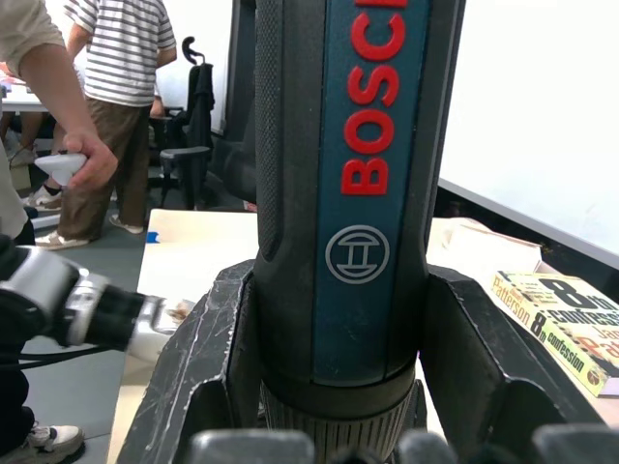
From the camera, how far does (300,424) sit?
84 millimetres

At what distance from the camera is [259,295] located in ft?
0.253

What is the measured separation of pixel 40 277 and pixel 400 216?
0.336m

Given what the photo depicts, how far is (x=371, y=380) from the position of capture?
0.262 feet

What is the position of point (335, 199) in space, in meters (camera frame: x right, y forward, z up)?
(0.004, 0.065, 0.005)

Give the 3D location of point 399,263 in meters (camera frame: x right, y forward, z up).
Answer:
(0.016, 0.072, -0.006)

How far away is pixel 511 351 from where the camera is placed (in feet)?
0.197

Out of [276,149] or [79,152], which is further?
[79,152]

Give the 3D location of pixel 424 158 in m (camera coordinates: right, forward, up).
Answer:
(0.019, 0.064, 0.012)

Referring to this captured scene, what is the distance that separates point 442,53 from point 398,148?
0.053 feet

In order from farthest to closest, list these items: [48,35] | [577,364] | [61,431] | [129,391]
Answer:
1. [61,431]
2. [48,35]
3. [577,364]
4. [129,391]

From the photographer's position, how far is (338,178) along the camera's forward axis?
6.4 centimetres

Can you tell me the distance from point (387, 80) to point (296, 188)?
0.023m

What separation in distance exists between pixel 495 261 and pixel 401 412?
70.4cm

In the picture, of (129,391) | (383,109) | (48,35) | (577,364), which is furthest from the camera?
(48,35)

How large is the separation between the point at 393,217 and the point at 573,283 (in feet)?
2.336

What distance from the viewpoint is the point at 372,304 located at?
0.073 m

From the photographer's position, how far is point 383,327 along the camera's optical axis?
3.00 inches

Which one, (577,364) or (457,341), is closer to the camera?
(457,341)

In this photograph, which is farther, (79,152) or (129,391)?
(79,152)

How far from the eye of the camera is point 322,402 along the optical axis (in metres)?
0.081

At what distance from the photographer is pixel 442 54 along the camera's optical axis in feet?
0.198
